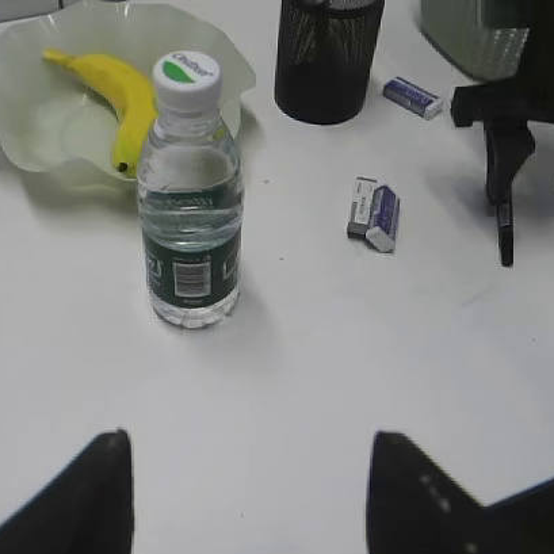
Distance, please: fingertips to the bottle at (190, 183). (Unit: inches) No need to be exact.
around 9 inches
